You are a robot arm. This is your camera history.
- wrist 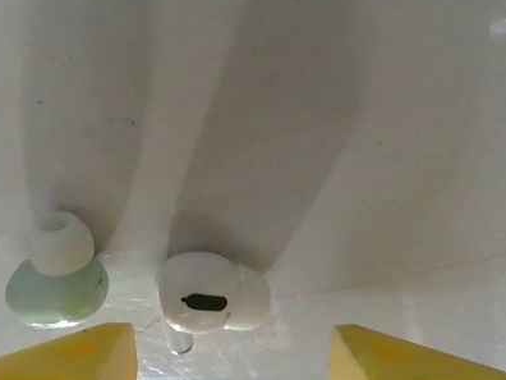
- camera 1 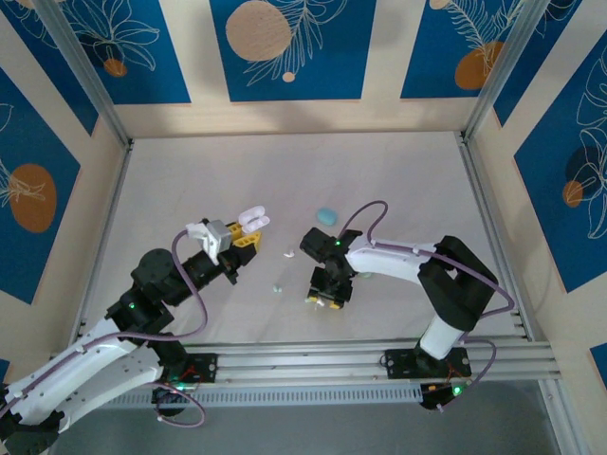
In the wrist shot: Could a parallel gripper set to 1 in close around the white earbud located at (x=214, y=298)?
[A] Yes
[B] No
[A]
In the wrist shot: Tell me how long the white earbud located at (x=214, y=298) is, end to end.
0.9 in
